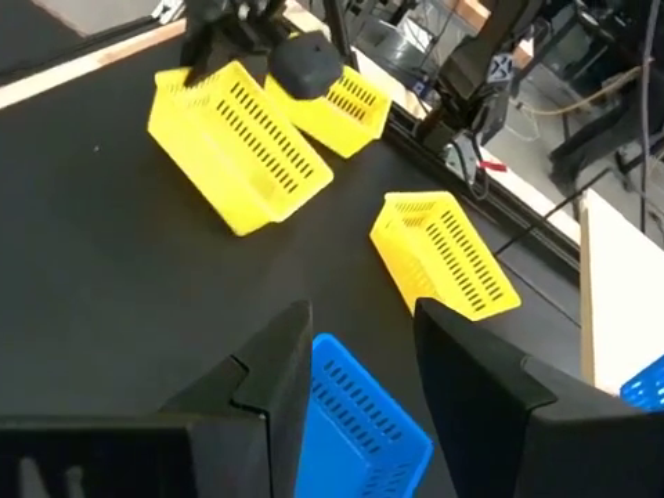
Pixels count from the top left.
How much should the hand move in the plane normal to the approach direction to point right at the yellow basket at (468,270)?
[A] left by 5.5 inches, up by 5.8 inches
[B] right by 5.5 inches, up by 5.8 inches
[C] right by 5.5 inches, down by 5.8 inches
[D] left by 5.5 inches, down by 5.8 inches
[C]
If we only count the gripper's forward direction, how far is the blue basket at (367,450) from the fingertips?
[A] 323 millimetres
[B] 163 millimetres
[B]
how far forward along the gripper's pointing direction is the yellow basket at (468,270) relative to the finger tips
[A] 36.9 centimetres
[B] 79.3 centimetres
[A]
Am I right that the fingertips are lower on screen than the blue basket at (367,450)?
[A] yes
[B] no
[B]
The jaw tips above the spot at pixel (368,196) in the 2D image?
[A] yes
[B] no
[B]
